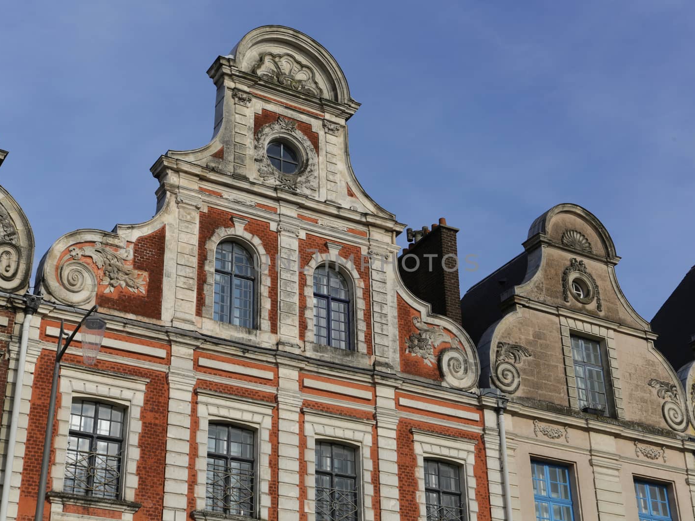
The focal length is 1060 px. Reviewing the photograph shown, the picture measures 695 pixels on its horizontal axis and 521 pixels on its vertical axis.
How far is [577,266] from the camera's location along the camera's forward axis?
79.3 feet

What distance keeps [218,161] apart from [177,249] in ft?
7.20

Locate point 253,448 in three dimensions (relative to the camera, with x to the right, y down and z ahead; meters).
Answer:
(-1.65, 3.31, 18.59)

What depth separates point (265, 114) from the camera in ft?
71.2

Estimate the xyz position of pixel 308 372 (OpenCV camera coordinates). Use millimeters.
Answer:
(-723, 2069, 19577)

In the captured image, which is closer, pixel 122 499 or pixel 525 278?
pixel 122 499

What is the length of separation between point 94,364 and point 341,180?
6.99 m

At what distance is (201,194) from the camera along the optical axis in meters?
20.1

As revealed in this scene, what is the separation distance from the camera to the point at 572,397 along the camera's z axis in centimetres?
2254

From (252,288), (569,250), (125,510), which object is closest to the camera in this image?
(125,510)

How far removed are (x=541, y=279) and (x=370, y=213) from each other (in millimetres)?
4403

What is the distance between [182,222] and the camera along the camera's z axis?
64.4 ft

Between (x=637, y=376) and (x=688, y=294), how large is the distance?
5.88 meters

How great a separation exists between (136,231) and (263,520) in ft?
18.4

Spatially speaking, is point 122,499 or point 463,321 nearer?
point 122,499

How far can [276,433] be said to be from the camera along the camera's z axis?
18710 mm

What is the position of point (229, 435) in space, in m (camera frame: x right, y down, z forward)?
(-2.06, 3.05, 18.46)

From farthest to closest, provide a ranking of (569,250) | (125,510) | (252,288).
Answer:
1. (569,250)
2. (252,288)
3. (125,510)

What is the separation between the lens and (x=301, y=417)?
62.7ft

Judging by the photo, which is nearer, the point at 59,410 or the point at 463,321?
the point at 59,410

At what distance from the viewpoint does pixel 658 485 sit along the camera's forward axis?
23.1m

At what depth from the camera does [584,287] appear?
24.3 meters

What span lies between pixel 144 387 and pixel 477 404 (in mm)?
6985
